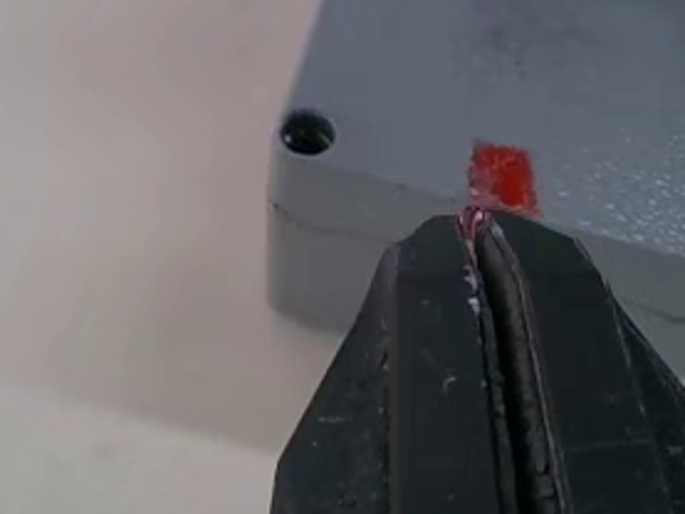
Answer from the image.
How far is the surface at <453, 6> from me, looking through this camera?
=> The image puts the surface at <453, 6> at a depth of 147 millimetres.
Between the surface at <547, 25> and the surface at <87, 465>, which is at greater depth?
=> Depth comparison of the surface at <547, 25> and the surface at <87, 465>: the farther is the surface at <87, 465>.
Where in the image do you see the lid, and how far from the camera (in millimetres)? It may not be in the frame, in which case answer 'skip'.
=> <577, 75>, 144 millimetres
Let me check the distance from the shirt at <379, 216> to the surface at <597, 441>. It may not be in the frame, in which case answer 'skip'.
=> skip
